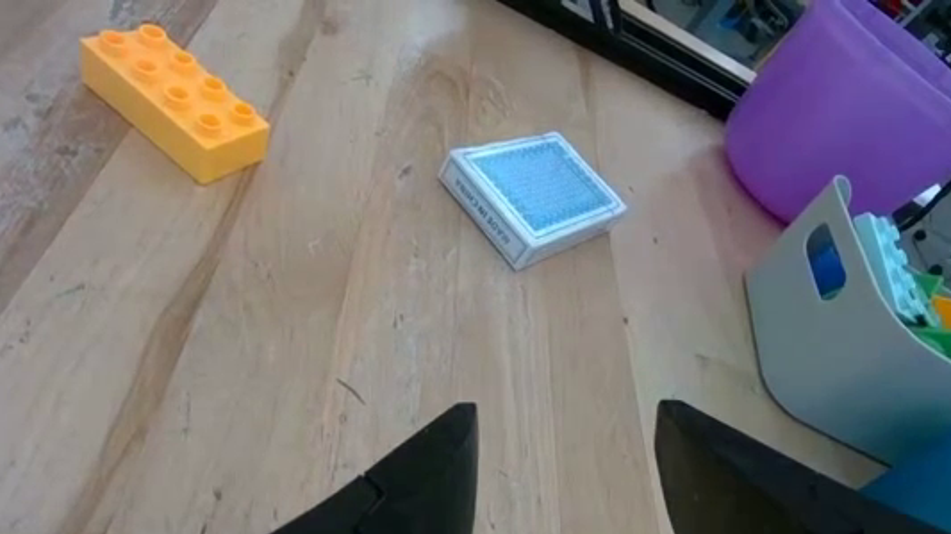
The orange brick at (175, 100) has a depth from the camera of twenty-one centimetres.
Width-wise, the orange brick at (175, 100) comes in at four centimetres.
